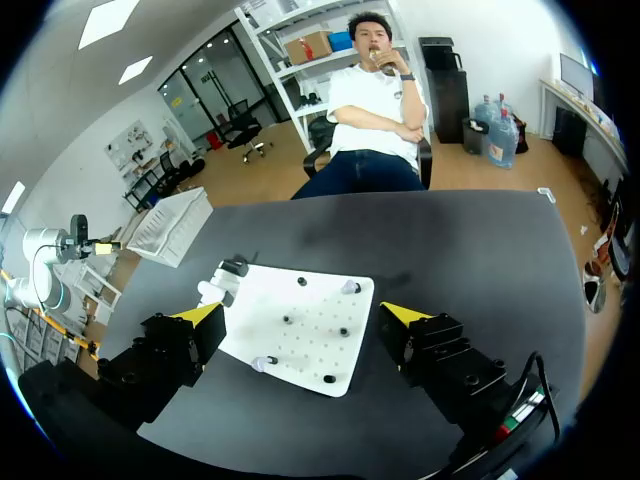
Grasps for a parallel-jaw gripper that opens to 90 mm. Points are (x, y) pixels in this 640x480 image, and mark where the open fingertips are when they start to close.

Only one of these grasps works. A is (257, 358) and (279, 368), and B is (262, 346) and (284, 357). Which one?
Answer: A

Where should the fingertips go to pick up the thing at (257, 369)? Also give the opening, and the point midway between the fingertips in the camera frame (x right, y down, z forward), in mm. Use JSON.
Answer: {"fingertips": [[260, 375], [275, 353]], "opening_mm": 37, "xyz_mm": [-52, 168, 231]}

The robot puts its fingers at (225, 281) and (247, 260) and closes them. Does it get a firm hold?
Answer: Yes

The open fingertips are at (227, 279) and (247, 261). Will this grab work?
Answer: Yes

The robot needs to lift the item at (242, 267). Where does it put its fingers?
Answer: [[232, 279], [241, 260]]

